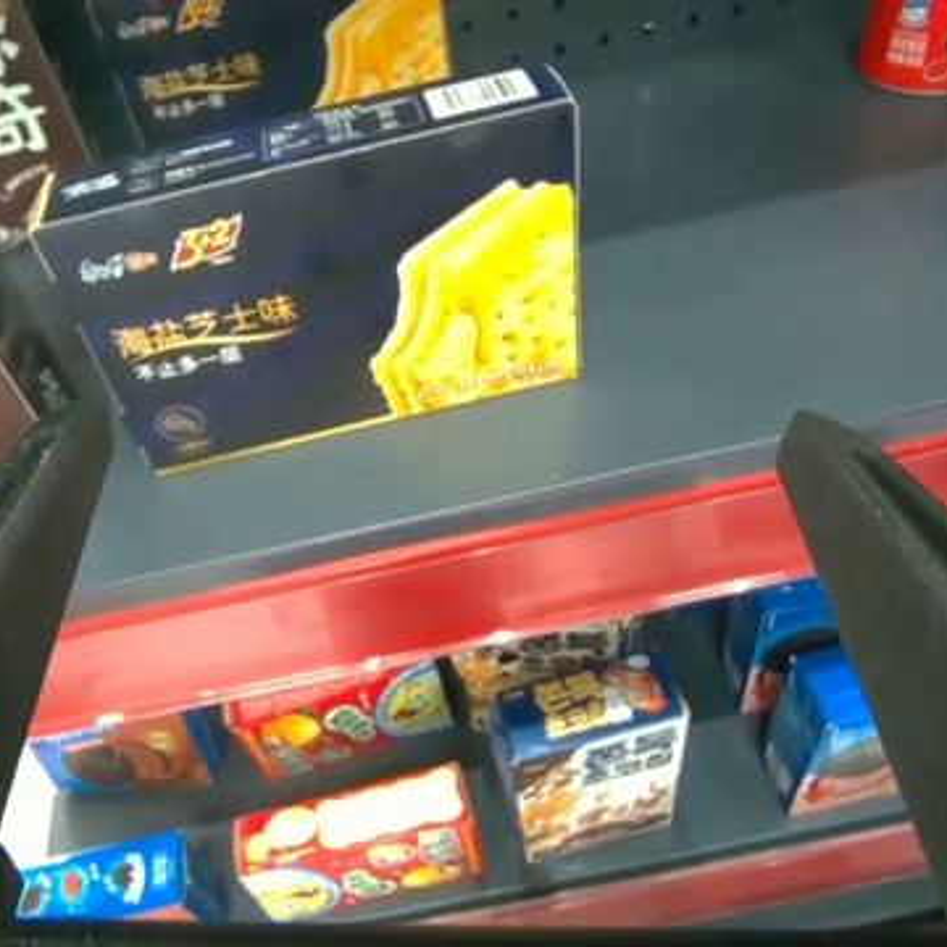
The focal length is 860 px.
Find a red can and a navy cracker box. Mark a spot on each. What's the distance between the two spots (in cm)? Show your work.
Red can: at (940, 43), depth ≈ 38.2 cm
Navy cracker box: at (309, 264), depth ≈ 26.7 cm
Difference in the image plane ≈ 30.3 cm
Depth difference = 38.2 - 26.7 = 11.5 cm
Straight-line distance = √(difference in the image plane² + depth difference²) = √(30.3² + 11.5²) = 32.4 cm
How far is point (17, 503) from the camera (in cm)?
10.1
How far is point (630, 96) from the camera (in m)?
0.45
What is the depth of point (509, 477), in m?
0.29
